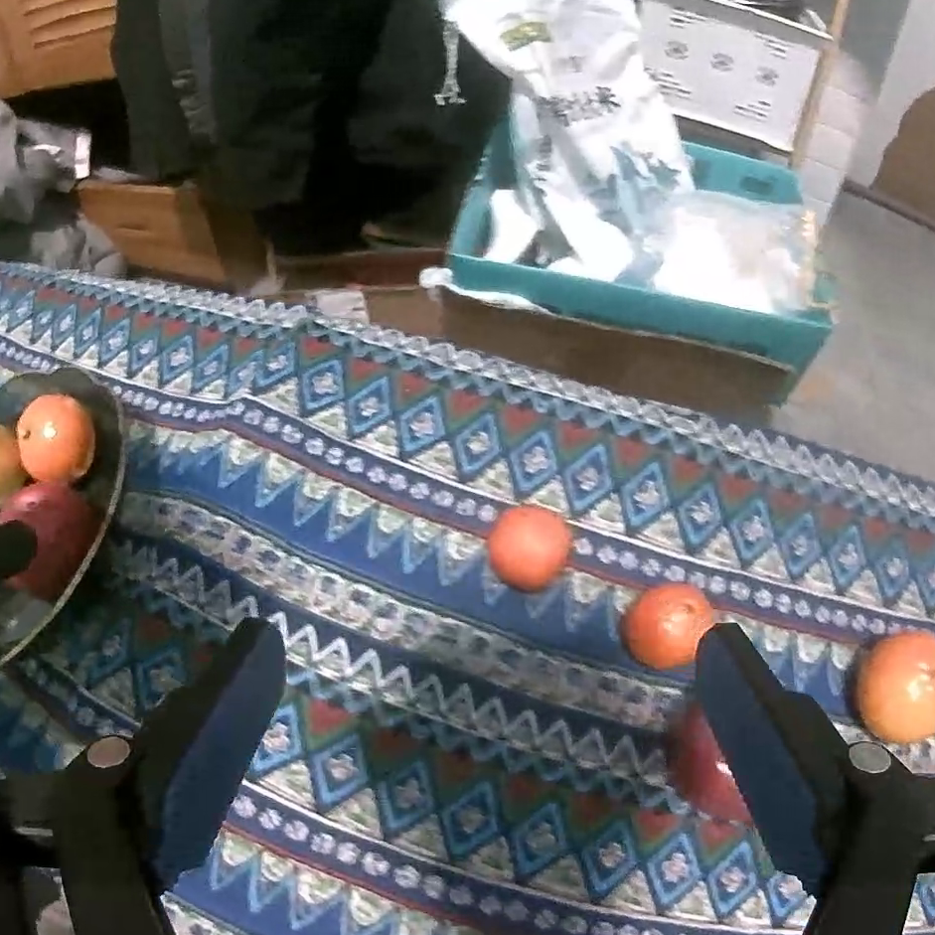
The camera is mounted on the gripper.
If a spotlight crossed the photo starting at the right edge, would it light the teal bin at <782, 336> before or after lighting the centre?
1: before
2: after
1
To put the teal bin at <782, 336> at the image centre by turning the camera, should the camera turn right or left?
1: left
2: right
2
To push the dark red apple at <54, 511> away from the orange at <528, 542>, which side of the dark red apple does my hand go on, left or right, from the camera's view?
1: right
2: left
1
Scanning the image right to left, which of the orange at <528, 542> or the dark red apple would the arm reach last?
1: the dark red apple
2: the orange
1
